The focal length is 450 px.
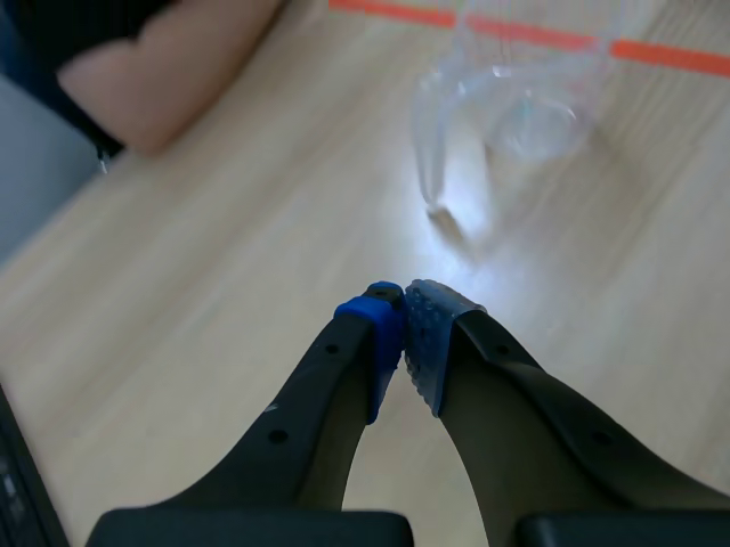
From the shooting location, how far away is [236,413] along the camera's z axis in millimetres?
294

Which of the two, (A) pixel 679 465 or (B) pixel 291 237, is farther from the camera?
(B) pixel 291 237

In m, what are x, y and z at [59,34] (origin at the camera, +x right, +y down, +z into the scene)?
(-0.261, -0.210, 0.376)

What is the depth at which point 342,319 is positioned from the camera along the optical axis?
0.310 feet

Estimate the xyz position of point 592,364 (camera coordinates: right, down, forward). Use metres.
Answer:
(0.122, 0.044, 0.243)

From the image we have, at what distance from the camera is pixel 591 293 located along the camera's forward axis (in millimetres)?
262

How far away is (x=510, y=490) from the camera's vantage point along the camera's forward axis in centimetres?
7.4

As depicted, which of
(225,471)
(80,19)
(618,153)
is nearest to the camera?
(225,471)

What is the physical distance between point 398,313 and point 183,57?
1.426 feet

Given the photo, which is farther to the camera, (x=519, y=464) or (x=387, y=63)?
(x=387, y=63)

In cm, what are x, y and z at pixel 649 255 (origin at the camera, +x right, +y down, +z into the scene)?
(16.5, -1.6, 26.2)

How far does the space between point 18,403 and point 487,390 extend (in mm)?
419

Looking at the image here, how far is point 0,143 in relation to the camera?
1.655ft

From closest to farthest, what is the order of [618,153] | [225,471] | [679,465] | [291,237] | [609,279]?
[225,471] < [679,465] < [609,279] < [618,153] < [291,237]

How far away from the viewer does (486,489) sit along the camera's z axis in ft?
0.27

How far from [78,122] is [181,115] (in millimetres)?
97

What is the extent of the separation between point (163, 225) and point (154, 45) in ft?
0.57

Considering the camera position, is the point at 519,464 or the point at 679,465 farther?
the point at 679,465

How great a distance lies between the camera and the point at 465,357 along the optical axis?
87 millimetres

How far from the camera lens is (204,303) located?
35.1 centimetres

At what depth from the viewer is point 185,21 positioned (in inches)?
17.26

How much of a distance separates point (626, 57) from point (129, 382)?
453mm

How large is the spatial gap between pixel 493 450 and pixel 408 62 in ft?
1.37
